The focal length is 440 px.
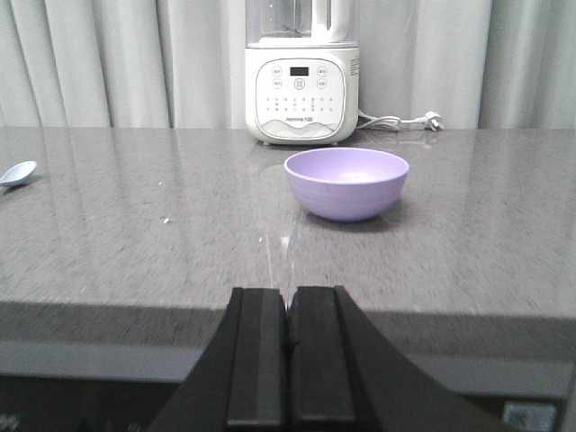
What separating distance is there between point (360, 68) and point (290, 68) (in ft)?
0.760

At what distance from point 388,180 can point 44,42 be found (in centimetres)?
83.1

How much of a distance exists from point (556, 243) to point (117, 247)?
0.420m

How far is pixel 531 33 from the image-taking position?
843 millimetres

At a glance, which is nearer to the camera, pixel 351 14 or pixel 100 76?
pixel 351 14

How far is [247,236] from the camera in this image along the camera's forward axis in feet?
1.475

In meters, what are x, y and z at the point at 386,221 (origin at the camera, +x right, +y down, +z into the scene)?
(0.108, 0.022, 0.477)

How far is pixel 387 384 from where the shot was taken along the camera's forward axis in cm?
7.4

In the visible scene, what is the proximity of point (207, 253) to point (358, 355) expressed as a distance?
344 millimetres

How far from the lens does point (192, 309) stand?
0.337 meters

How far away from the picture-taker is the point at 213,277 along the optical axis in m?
0.375

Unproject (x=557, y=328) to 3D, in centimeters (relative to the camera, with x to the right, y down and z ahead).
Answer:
(19.9, 9.3, 32.7)

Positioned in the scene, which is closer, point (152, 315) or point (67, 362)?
point (152, 315)

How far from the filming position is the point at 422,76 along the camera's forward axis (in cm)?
88.9

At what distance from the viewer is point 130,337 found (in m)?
0.357

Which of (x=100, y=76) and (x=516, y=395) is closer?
(x=516, y=395)

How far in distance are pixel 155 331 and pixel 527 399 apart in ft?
1.000

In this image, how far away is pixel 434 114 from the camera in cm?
88.3

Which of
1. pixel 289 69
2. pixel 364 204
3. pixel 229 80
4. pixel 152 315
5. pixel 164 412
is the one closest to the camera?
pixel 164 412

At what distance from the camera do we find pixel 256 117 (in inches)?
29.55

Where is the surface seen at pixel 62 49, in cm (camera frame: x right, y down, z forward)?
(-45.7, -31.2, 91.8)

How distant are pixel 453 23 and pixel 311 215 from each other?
0.582 metres

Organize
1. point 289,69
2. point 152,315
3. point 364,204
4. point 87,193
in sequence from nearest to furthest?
point 152,315 < point 364,204 < point 87,193 < point 289,69
